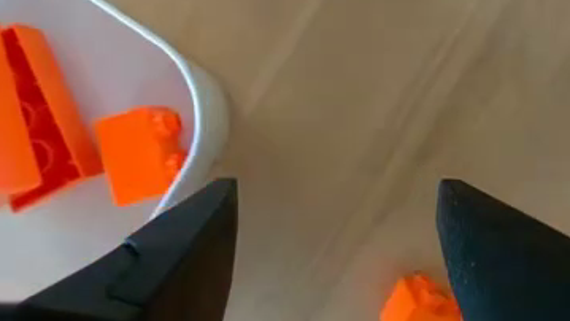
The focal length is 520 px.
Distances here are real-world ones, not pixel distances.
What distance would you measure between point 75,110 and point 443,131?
146 mm

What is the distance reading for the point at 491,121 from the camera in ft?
0.650

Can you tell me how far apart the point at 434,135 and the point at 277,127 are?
0.204 feet

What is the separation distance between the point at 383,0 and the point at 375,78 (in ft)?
0.101

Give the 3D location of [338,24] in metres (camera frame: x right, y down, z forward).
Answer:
(0.021, -0.054, 0.200)

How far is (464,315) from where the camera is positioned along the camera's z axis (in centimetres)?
9.7

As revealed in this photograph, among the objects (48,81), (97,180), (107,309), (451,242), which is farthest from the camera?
(97,180)

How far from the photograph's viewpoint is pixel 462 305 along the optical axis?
97 millimetres

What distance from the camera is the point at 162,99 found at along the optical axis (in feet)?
0.688

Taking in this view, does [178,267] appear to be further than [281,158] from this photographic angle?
No

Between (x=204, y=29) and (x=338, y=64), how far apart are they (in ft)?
0.185

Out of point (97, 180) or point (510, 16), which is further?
point (97, 180)

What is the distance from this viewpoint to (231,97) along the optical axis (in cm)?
20.8

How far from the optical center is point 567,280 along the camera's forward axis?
67 millimetres

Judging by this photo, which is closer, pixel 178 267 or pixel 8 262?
pixel 178 267

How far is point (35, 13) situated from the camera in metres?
0.211

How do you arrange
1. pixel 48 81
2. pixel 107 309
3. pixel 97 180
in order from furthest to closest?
pixel 97 180 → pixel 48 81 → pixel 107 309

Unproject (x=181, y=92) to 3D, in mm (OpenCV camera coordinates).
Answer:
(-42, -28, 209)

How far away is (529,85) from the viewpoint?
0.640 ft

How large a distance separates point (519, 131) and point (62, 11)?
0.191 meters

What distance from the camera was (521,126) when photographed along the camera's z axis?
0.646ft

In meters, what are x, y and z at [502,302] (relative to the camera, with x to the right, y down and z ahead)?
(0.035, 0.023, 0.083)

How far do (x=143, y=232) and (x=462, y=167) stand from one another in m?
0.152
